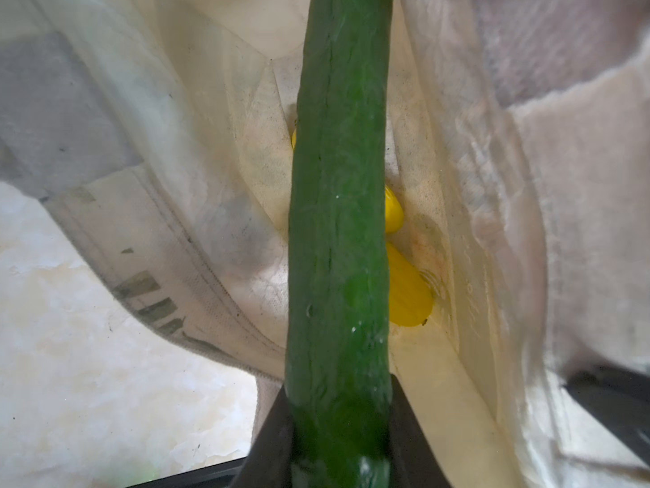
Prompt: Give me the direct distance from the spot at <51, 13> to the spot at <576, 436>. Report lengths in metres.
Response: 0.175m.

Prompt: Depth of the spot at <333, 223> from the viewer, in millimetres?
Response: 75mm.

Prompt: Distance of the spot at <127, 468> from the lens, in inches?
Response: 13.1in.

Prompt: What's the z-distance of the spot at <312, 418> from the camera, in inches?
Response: 2.9in.

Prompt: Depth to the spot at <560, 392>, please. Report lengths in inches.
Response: 3.4in.

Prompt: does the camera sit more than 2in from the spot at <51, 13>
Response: Yes.

